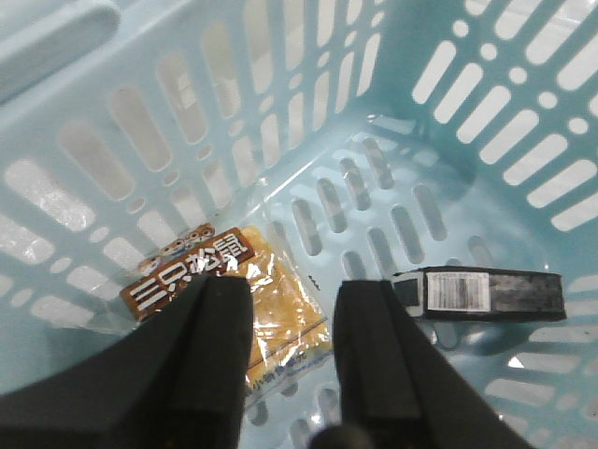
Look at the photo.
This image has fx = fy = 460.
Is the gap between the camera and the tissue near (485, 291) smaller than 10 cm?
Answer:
No.
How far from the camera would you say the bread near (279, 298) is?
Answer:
22.9 cm.
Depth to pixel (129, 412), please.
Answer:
6.3 cm.
